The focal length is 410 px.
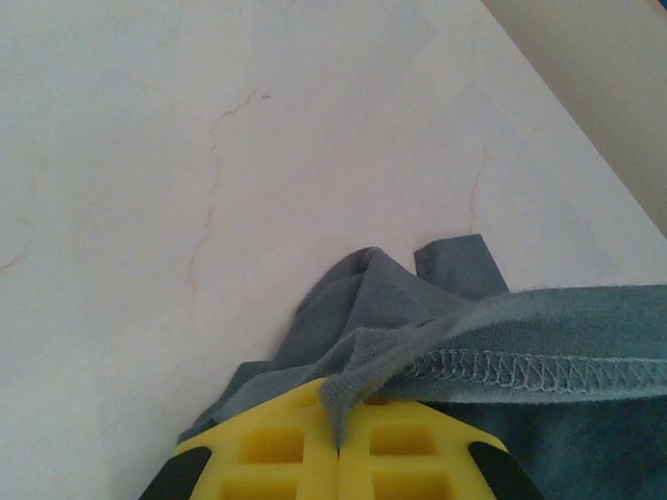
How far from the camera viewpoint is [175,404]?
0.857ft

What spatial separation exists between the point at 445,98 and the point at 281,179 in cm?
24.2

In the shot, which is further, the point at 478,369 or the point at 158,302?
the point at 158,302

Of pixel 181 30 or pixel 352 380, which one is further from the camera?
pixel 181 30

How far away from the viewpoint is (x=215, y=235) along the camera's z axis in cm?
31.1

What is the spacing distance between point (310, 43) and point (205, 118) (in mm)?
153

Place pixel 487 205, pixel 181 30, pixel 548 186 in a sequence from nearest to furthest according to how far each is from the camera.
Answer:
1. pixel 181 30
2. pixel 487 205
3. pixel 548 186

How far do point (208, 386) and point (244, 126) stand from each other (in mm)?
215

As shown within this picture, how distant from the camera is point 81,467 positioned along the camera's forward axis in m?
0.232

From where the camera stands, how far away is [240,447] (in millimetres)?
64

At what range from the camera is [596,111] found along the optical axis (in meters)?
0.593

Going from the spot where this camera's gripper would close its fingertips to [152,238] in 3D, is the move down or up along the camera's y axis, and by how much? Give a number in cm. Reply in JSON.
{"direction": "up", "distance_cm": 4.3}

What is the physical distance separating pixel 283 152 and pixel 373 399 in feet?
1.009

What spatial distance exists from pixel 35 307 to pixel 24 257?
1.34 inches

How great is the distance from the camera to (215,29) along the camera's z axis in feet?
1.250

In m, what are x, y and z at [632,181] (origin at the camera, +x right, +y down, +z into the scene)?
(0.442, -0.100, 0.601)

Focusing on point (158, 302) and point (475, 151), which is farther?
point (475, 151)

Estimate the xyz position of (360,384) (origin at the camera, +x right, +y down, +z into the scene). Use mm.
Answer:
(5, 25, 75)

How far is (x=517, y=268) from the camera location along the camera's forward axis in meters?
0.419

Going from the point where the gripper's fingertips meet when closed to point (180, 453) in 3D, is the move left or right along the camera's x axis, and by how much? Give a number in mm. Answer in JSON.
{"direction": "left", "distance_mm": 25}

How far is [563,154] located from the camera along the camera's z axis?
52.3cm

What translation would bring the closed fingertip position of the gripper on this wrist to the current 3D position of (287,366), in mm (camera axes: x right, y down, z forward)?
(-33, 43, 181)

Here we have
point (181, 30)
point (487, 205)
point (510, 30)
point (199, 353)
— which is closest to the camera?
point (199, 353)

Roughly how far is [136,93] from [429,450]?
13.86 inches

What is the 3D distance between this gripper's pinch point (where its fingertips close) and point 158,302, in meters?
0.221

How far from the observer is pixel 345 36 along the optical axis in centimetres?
44.5

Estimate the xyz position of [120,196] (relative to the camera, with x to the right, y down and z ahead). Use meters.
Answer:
(-0.155, -0.038, 0.294)
